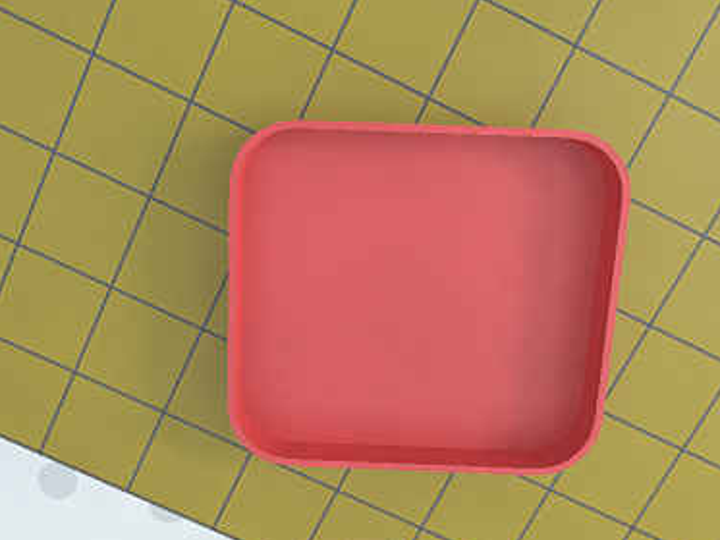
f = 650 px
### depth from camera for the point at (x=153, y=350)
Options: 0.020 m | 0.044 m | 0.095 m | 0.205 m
0.205 m

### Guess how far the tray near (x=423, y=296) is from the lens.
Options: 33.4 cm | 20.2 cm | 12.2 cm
20.2 cm

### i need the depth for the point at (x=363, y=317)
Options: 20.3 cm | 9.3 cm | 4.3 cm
20.3 cm

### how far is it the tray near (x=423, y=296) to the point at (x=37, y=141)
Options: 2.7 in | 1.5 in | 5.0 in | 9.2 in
5.0 in

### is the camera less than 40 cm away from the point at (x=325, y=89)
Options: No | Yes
Yes

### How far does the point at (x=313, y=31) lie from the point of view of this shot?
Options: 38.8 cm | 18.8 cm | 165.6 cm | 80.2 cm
18.8 cm

